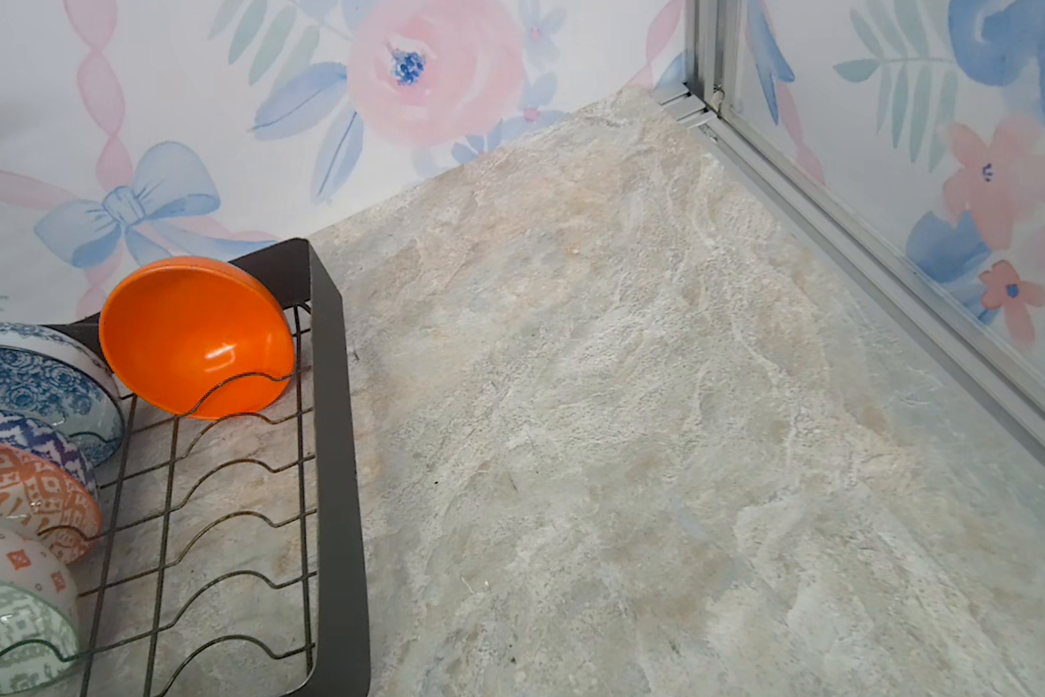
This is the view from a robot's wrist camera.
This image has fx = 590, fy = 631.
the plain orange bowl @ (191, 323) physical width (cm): 11
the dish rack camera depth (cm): 35
